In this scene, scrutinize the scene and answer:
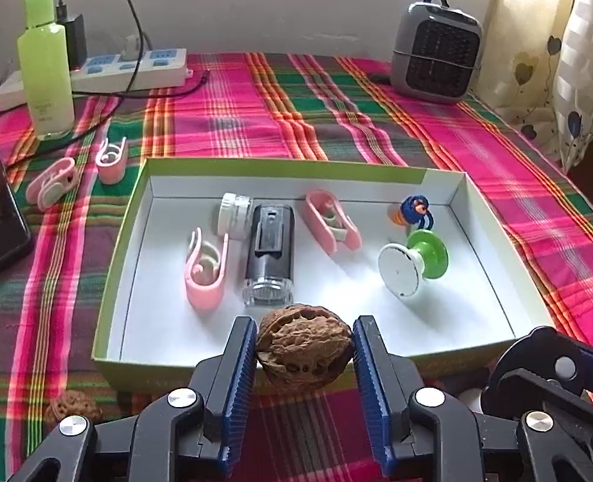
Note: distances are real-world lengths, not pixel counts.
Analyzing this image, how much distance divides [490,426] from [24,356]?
0.216 metres

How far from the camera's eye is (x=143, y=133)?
30.8 cm

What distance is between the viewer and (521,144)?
1.385ft

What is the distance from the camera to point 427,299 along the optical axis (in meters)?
0.222

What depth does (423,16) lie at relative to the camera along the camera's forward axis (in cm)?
37.3

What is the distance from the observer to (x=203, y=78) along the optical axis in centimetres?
40.4

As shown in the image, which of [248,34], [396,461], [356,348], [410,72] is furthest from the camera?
[248,34]

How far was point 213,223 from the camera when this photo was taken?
0.242 m

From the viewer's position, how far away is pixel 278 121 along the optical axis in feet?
1.151

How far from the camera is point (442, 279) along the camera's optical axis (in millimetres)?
235

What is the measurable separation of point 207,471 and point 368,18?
2.264 ft

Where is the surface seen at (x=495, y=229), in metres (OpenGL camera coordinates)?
(0.140, 0.007, -0.233)

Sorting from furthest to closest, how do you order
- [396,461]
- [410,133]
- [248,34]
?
[248,34] → [410,133] → [396,461]

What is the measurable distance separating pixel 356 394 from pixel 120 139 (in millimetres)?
282

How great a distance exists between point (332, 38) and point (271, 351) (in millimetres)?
622

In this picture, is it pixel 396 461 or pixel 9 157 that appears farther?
pixel 9 157

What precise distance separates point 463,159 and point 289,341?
327 mm

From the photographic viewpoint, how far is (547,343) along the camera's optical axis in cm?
11.9

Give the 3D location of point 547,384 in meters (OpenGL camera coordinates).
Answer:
(0.089, -0.052, -0.102)

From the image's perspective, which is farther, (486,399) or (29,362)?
(29,362)

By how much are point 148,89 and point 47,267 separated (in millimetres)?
265

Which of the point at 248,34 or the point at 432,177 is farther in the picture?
the point at 248,34

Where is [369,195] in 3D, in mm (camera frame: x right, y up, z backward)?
(55, 34, -273)
